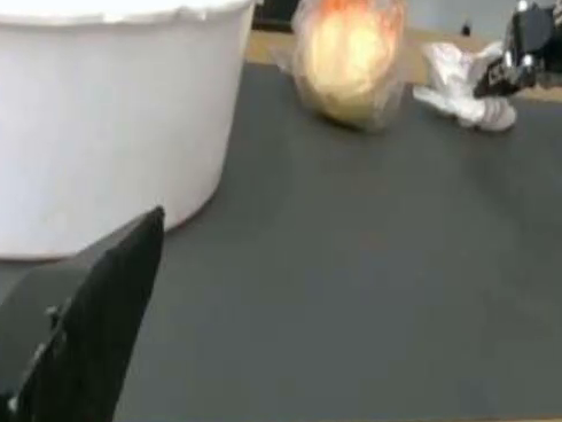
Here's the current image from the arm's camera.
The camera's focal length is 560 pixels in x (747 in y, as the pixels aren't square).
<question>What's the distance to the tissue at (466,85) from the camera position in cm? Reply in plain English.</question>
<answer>The z-distance from the camera to the tissue at (466,85) is 49.6cm.</answer>
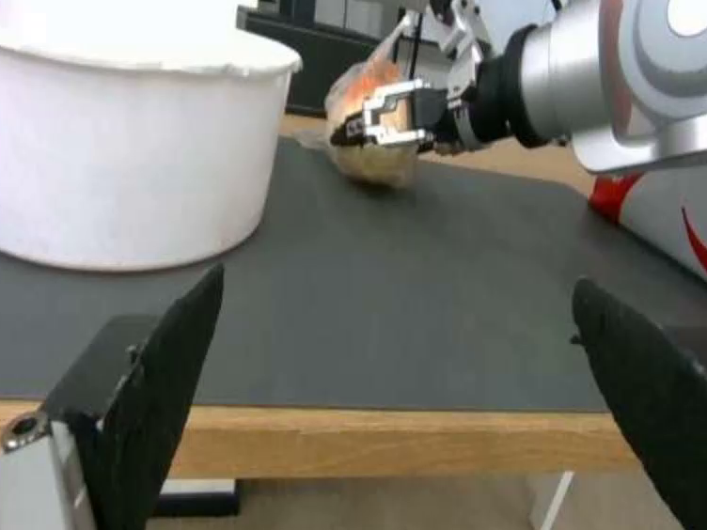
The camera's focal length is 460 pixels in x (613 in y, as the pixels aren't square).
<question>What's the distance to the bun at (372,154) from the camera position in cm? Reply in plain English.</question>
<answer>The z-distance from the camera to the bun at (372,154) is 43.8cm.</answer>
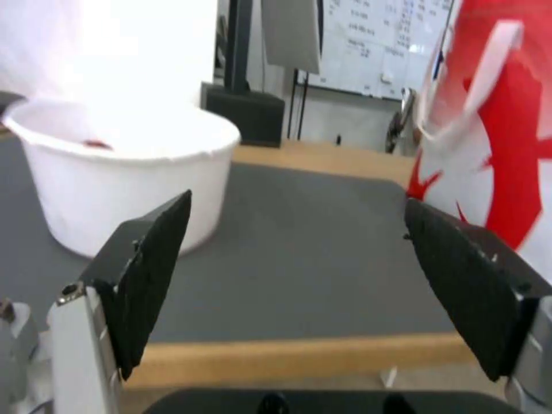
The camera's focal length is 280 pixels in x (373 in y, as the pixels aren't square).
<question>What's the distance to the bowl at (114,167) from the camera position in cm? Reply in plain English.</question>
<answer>The z-distance from the camera to the bowl at (114,167) is 24.1cm.</answer>
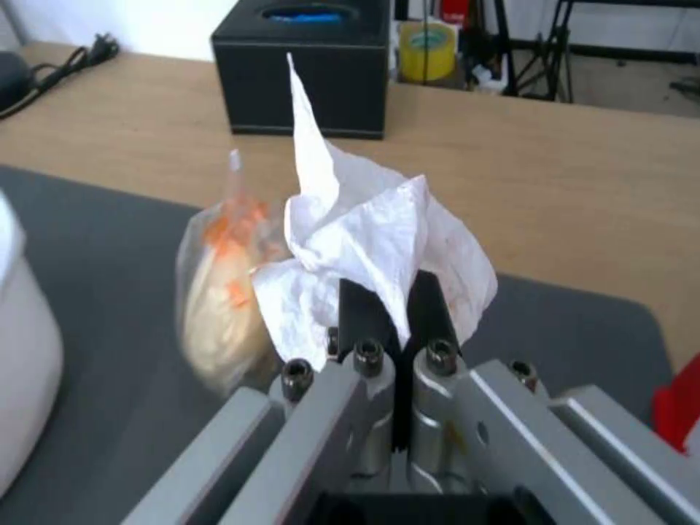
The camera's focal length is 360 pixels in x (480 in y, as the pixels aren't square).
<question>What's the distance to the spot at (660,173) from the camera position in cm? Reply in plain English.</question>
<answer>The z-distance from the camera to the spot at (660,173) is 41.3cm.</answer>
